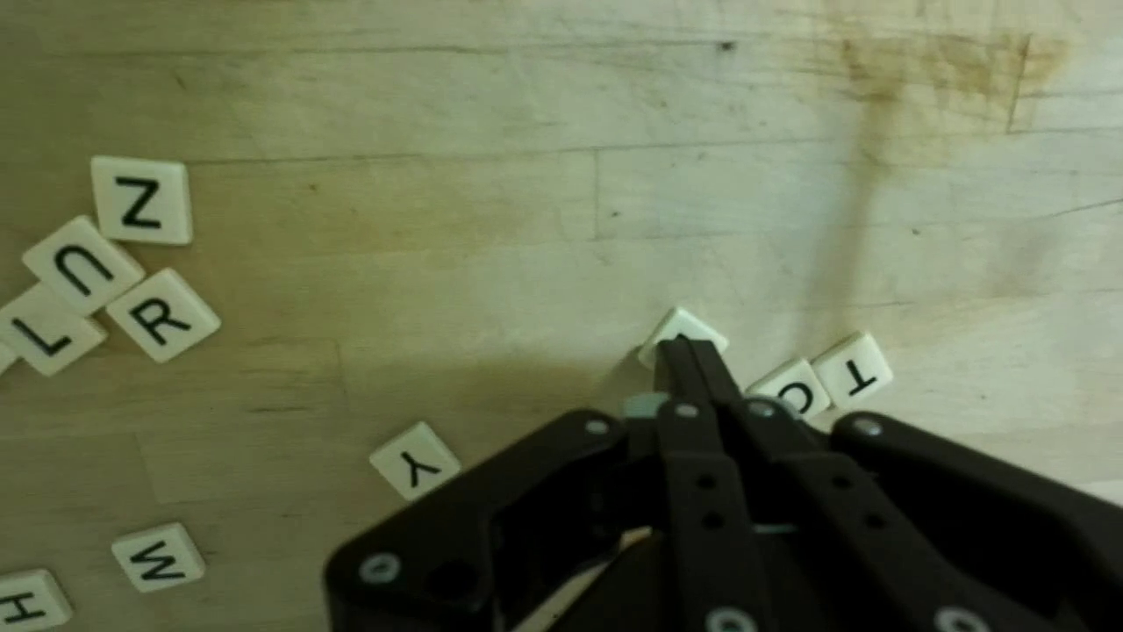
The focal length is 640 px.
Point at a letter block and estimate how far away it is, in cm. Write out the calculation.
Location: (414, 448)
Edge pixels: (387, 481), (445, 443)
Size in pixels = √((445 - 387)² + (481 - 443)²) = 69 px
True size ≈ 2.0 cm
Depth = focal length · true size / size in pixels = 640 · 2.0 / 69 = 18.6 cm
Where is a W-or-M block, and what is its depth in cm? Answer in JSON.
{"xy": [160, 556], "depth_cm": 18.2}
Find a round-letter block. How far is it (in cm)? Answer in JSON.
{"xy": [790, 383], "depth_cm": 18.7}
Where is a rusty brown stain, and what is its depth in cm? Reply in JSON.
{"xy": [930, 74], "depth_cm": 16.0}
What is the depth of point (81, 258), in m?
0.15
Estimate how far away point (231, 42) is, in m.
0.14
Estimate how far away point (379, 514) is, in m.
0.19
